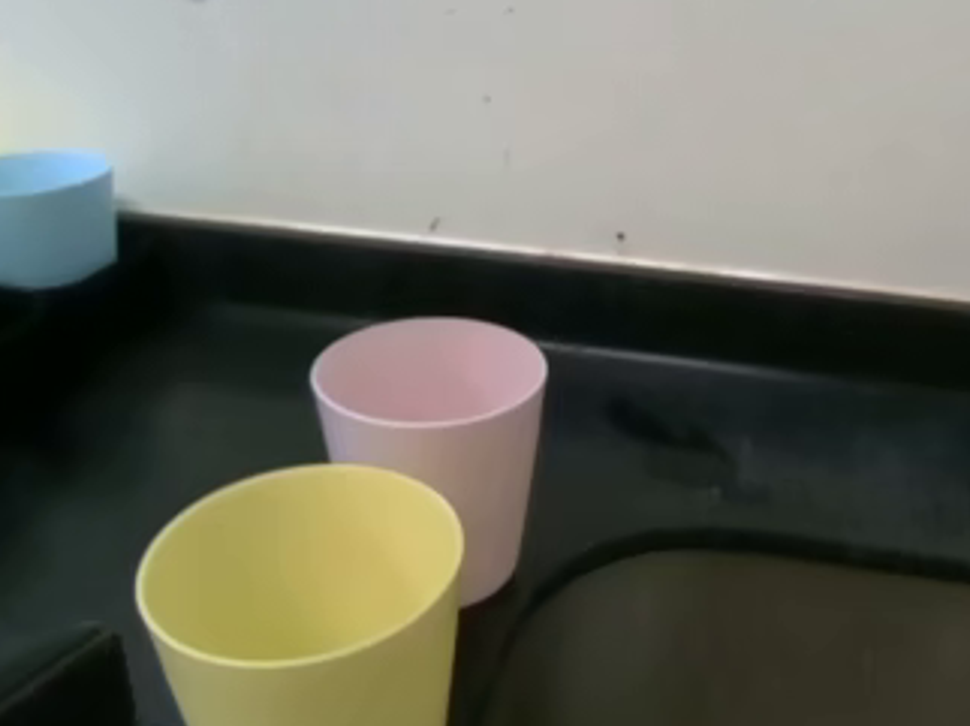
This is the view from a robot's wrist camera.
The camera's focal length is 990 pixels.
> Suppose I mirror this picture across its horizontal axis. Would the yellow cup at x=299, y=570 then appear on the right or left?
left
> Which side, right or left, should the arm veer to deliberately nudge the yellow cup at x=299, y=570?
left
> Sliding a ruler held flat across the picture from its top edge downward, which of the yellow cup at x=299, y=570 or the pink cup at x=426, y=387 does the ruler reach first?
the pink cup
